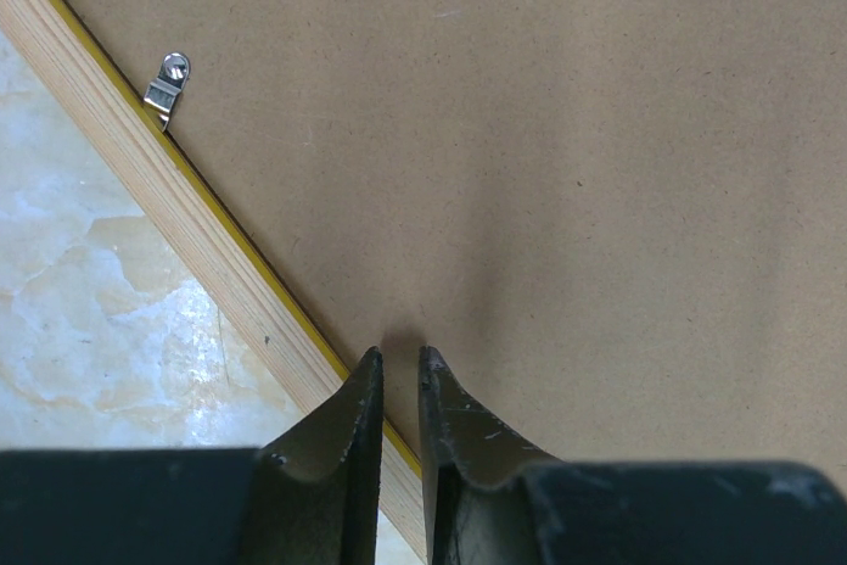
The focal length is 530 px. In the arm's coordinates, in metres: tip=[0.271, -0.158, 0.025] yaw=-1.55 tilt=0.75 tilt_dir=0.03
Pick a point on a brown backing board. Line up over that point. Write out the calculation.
Brown backing board: pixel (573, 189)
Spot straight below the gripper: (402, 352)
Offset right in the image ≈ 0.049 m
Offset up in the image ≈ 0.048 m
Image right, in the arm's axes = (cos(yaw), sin(yaw)) = (cos(-1.55), sin(-1.55)) = (0.021, -1.000)
Image up, in the arm's axes = (-sin(yaw), cos(yaw)) = (1.000, 0.021)
Move = offset right × image right + offset up × image up = 0.049 × (0.021, -1.000) + 0.048 × (1.000, 0.021) = (0.049, -0.048) m
Target = tip + move = (0.271, -0.158) + (0.049, -0.048) = (0.320, -0.206) m
Distance to move = √(0.049² + (-0.048)²) = 0.069 m
Already lined up (within 0.02 m)? 0.069 ≥ 0.02, so no
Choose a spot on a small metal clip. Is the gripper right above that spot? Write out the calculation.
Small metal clip: pixel (166, 85)
Spot straight below the gripper: (402, 352)
Offset right in the image ≈ -0.065 m
Offset up in the image ≈ 0.076 m
Image right, in the arm's axes = (cos(yaw), sin(yaw)) = (cos(-1.55), sin(-1.55)) = (0.021, -1.000)
Image up, in the arm's axes = (-sin(yaw), cos(yaw)) = (1.000, 0.021)
Move = offset right × image right + offset up × image up = -0.065 × (0.021, -1.000) + 0.076 × (1.000, 0.021) = (0.075, 0.067) m
Target = tip + move = (0.271, -0.158) + (0.075, 0.067) = (0.346, -0.091) m
Distance to move = √(0.075² + 0.067²) = 0.101 m
Lined up (within 0.02 m)? 0.101 ≥ 0.02, so no
